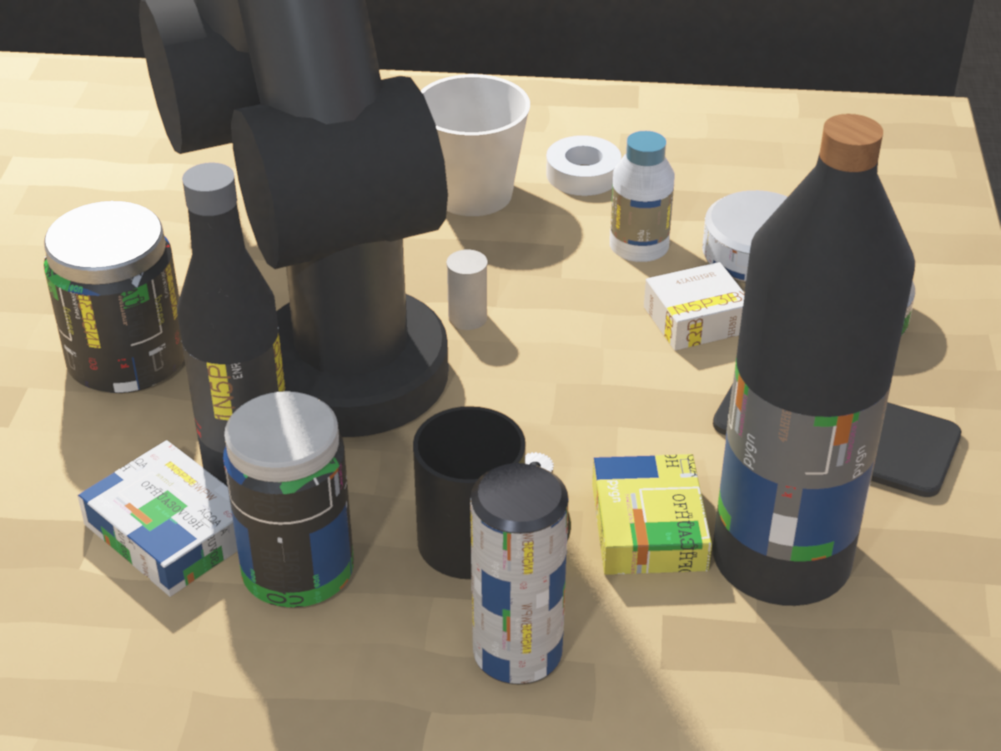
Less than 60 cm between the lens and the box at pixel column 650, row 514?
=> Nope.
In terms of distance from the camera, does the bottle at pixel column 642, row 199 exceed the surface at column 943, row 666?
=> Yep.
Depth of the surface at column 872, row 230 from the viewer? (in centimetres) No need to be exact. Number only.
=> 82
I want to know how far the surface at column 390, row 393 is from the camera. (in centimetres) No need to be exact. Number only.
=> 107
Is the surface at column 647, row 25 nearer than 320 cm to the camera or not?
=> Yep.
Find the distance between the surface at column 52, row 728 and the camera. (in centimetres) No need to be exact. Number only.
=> 90
